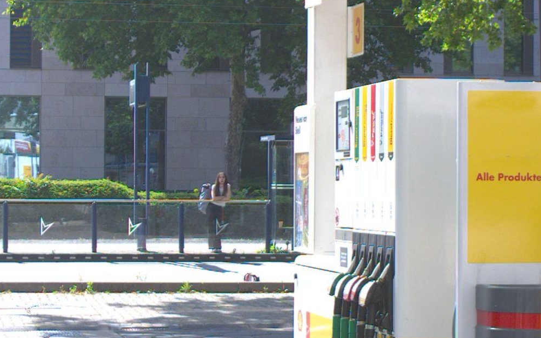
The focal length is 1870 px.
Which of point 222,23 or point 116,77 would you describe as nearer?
point 222,23

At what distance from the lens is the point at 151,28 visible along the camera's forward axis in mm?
63539

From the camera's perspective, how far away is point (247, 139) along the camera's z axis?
62.9 metres

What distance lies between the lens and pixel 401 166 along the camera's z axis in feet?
28.8

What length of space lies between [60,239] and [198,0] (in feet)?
53.2

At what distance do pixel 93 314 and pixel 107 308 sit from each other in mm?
837

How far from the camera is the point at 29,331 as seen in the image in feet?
64.0

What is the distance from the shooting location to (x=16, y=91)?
73.5 m

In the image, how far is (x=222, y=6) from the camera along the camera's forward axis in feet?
189

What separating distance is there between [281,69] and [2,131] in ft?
42.9

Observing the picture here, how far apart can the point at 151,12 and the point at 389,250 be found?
52.5 m

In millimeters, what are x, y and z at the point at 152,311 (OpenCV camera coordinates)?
(-1337, 1617, 21232)

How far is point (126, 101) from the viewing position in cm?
7447

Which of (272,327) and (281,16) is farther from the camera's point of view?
(281,16)

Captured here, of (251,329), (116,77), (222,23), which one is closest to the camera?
(251,329)

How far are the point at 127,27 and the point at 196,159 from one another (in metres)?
15.6

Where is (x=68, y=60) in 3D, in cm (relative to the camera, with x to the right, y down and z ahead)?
(-798, -429, 7379)

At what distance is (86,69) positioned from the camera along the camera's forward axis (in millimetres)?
73860

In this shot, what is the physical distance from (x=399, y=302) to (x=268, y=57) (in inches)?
2063

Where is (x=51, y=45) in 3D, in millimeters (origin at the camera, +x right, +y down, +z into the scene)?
(-8683, -4868, 73822)

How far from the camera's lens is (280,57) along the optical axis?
61.2m

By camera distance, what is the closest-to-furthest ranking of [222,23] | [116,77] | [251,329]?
1. [251,329]
2. [222,23]
3. [116,77]
